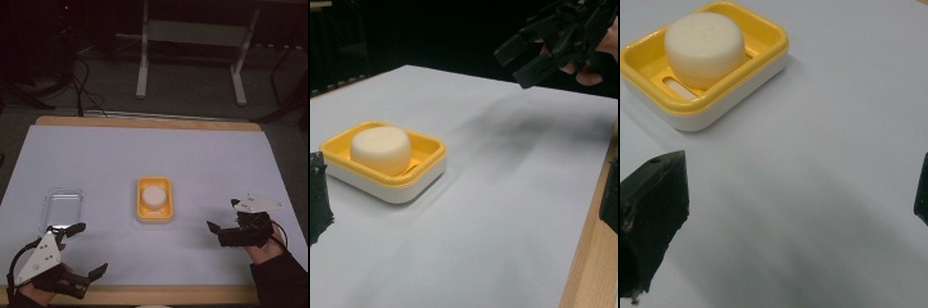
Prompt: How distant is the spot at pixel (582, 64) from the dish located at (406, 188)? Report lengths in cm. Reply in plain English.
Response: Straight-line distance, the dish located at (406, 188) to the spot at pixel (582, 64): 25.0 centimeters.

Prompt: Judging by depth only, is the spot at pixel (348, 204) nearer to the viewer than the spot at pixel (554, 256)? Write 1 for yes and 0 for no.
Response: 0

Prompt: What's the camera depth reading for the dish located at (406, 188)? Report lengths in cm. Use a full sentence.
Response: Relative to the camera, the dish located at (406, 188) sits at a depth of 26.2 centimeters.

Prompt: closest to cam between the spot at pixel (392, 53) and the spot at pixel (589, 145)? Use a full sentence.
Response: In this photo, of the spot at pixel (392, 53) and the spot at pixel (589, 145), the one closer to the camera is the spot at pixel (589, 145).

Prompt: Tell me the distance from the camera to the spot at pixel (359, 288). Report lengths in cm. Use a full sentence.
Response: From where the picture was taken, the spot at pixel (359, 288) is about 20.0 centimeters away.

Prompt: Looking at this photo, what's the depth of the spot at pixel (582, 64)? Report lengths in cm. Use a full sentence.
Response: The spot at pixel (582, 64) is at a depth of 34.1 centimeters.

